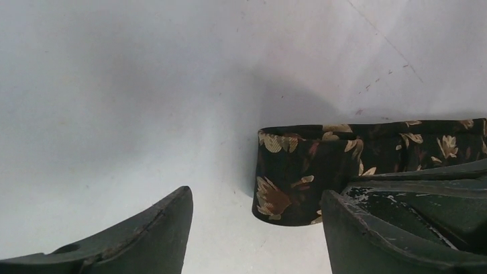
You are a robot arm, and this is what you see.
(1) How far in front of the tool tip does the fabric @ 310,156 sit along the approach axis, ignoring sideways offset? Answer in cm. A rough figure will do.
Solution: 2 cm
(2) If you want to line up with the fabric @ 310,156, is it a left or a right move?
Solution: Right
